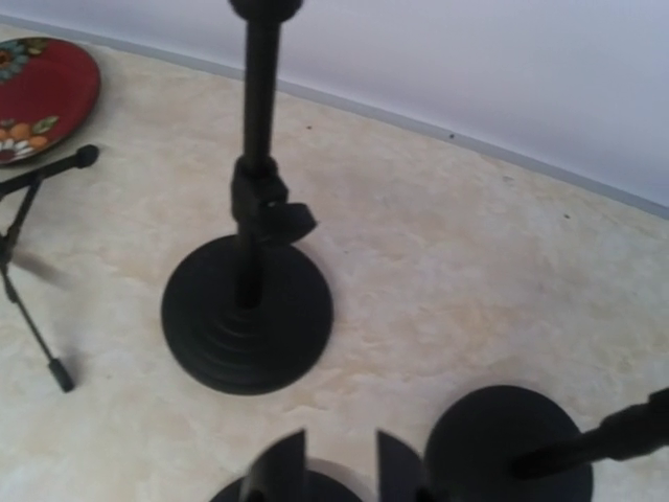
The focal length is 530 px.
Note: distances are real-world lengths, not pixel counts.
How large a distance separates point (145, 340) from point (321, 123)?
23.6 cm

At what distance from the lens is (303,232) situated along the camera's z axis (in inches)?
8.79

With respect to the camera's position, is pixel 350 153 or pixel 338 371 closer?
pixel 338 371

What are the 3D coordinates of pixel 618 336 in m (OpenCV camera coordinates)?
(0.228, 0.067, 0.387)

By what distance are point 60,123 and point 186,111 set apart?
0.106 m

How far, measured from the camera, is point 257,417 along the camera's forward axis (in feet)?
1.038

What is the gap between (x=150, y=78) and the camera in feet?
1.497

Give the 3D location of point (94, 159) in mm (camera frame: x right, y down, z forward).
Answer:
(-184, -72, 394)

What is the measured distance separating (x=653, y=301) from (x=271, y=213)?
1.181ft

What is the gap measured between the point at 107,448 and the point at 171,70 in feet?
1.090

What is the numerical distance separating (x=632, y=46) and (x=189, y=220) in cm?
36.9

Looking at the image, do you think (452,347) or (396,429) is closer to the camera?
(396,429)

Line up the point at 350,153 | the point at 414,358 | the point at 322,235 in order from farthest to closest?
the point at 350,153 > the point at 322,235 > the point at 414,358

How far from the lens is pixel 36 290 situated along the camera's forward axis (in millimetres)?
335

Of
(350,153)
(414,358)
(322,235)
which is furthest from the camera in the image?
(350,153)

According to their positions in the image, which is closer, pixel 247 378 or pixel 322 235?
pixel 247 378

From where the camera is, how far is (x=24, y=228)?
0.358 m

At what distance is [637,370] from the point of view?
373 millimetres

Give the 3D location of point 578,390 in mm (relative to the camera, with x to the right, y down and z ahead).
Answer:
(180, 100, 357)

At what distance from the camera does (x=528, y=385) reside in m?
0.354

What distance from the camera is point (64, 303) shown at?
33.4cm

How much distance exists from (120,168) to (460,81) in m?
0.294

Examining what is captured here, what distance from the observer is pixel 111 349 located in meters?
0.324
